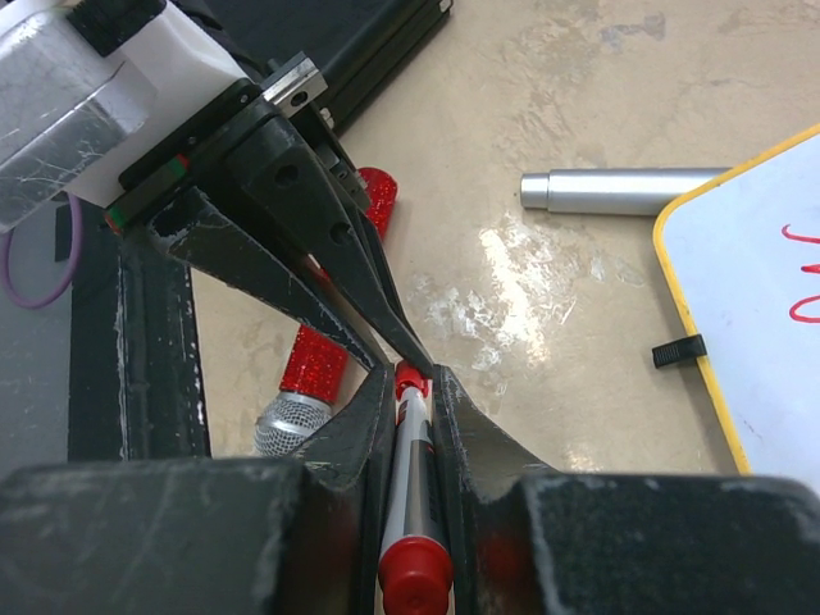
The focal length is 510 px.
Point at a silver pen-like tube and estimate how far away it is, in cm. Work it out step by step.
Location: (561, 191)
Endpoints: (520, 192), (686, 192)
Span in the image = 686 − 520 = 166 px
True span ≈ 11.1 cm
Distance from the camera = focal length × true span ÷ span in the image = 510 × 11.1 ÷ 166 = 34.1 cm
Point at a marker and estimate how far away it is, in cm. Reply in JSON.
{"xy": [414, 564], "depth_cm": 7.5}
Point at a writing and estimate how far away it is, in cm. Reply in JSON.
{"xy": [801, 304], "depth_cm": 26.8}
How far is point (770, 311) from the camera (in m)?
0.278
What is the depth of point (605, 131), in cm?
40.5
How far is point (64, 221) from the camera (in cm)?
47.9
